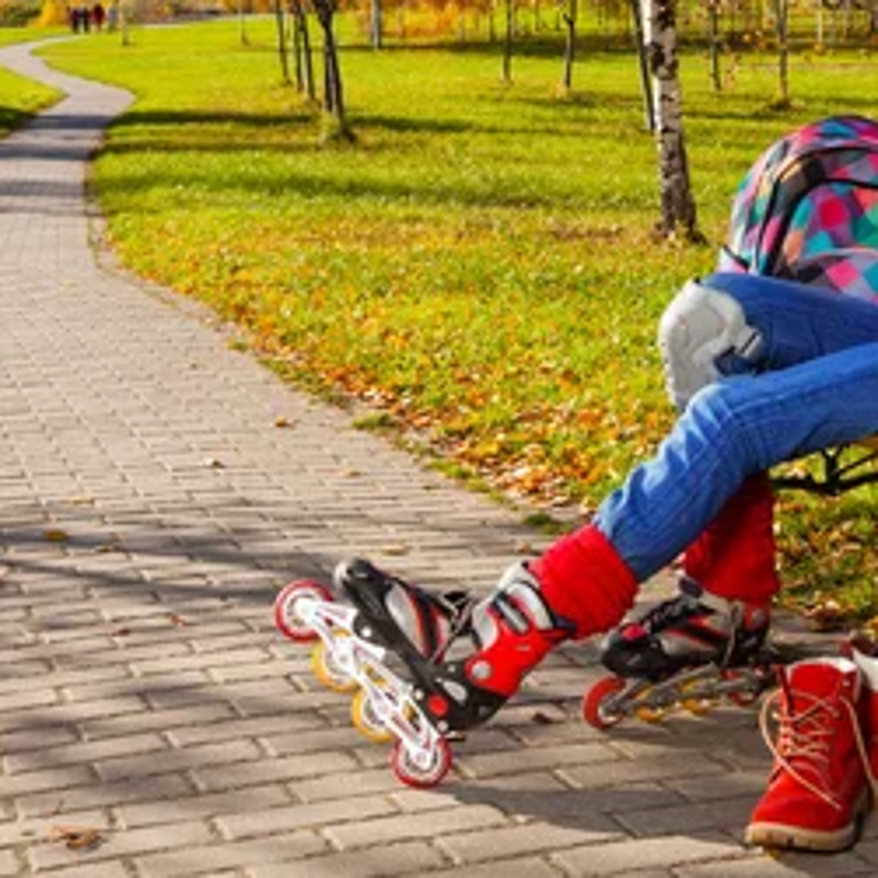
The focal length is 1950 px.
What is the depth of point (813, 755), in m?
3.705
